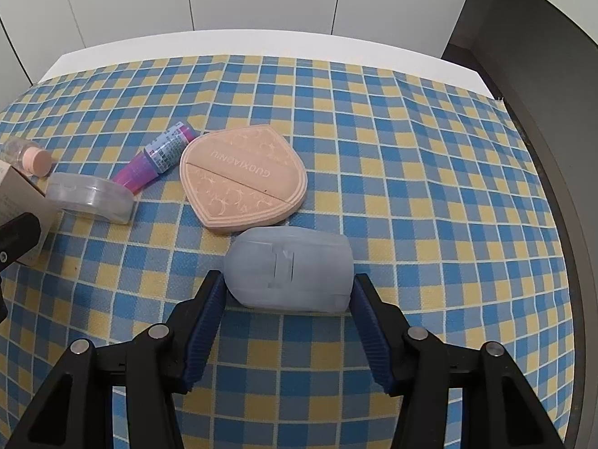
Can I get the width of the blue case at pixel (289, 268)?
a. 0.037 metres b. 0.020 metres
a
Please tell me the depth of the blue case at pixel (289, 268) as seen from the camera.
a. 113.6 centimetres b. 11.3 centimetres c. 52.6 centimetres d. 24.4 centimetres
b
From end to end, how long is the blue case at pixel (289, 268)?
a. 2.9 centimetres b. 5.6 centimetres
b
